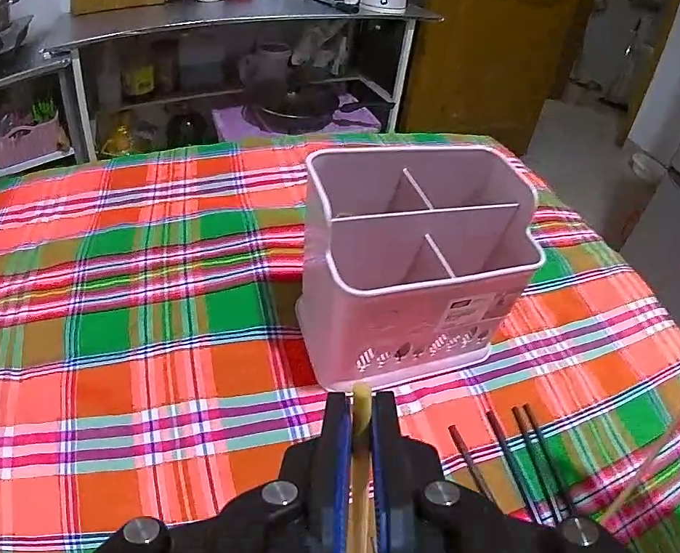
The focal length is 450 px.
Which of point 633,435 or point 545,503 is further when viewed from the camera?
point 633,435

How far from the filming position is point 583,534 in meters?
0.059

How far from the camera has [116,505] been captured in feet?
0.759

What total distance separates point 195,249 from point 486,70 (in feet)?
5.413

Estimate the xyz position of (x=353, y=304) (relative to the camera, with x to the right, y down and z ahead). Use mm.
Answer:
(7, 15, 245)

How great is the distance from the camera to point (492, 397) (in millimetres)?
322

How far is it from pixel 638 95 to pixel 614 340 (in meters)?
2.969

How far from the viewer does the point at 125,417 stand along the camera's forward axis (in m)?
0.276

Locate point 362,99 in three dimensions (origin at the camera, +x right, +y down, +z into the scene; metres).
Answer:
(0.080, -0.664, 1.588)

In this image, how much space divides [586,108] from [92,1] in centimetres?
341.3

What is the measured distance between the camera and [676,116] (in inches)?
84.39

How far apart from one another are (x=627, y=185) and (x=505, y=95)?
1050 millimetres

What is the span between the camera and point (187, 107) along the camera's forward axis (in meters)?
1.483

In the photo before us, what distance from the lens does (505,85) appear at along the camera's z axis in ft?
5.675

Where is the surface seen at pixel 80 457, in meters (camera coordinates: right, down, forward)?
(-0.178, 0.120, 0.248)

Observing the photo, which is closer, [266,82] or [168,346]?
[168,346]

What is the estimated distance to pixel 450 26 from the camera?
1.403m

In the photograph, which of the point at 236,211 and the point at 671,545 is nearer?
the point at 671,545

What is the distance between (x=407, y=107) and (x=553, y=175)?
3.203ft

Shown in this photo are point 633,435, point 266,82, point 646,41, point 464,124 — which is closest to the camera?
point 633,435

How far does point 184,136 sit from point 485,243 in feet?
4.863

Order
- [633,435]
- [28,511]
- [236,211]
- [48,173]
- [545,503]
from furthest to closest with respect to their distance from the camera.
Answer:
[48,173] > [236,211] > [633,435] > [545,503] > [28,511]

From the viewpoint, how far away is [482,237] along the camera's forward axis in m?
0.309
